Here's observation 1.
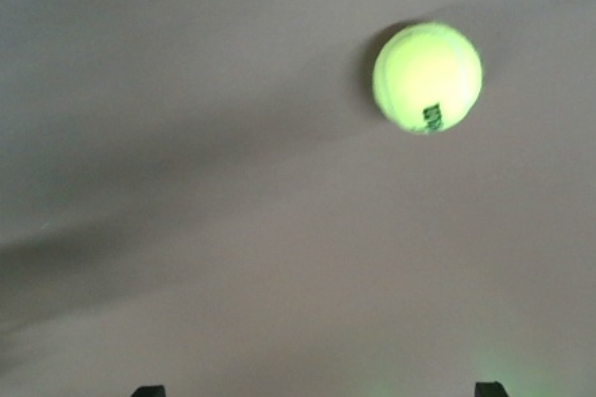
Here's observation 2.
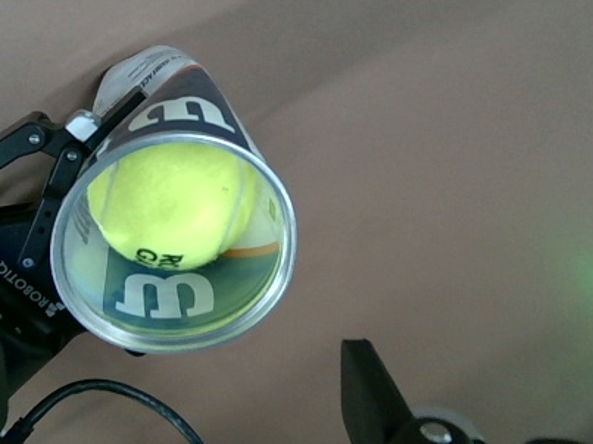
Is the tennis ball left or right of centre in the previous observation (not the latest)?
Right.
